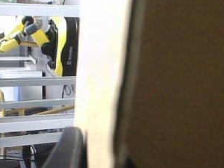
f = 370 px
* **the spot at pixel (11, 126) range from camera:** 2.00 m
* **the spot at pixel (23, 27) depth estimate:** 3.75 m
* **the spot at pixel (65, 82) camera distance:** 3.40 m
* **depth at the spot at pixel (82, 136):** 0.11 m
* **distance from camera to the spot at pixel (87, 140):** 0.11 m
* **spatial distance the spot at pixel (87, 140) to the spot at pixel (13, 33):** 3.83 m
